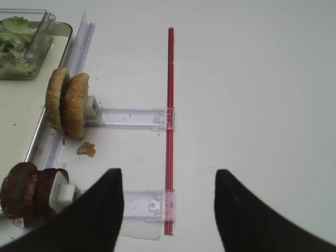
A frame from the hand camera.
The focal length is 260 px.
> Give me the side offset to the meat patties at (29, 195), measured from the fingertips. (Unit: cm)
I'd say 14.6 cm to the left.
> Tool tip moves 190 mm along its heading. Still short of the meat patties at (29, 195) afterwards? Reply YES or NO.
NO
